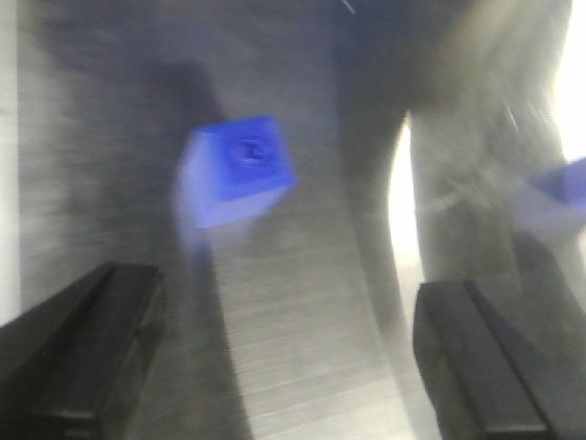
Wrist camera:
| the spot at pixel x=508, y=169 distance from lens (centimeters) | 43.5 |
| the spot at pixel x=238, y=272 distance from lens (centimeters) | 33.2 |
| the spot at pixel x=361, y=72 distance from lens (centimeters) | 40.9 |
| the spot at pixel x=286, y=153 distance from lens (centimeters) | 36.6 |
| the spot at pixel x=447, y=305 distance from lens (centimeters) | 10.5 |
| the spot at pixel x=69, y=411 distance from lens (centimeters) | 7.7 |
